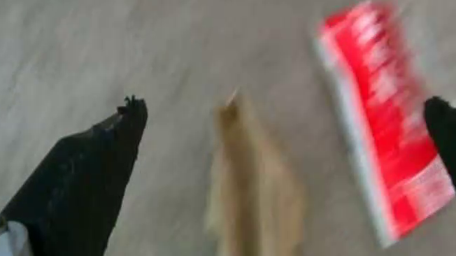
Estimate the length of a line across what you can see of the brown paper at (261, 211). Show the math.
True size ≈ 7.8 cm
Edge pixels: (206, 213), (304, 211)
Size in the image = √((304 − 206)² + (213 − 211)²) = 98 px
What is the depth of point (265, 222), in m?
0.238
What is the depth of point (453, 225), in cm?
27.2
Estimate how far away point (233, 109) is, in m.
0.257
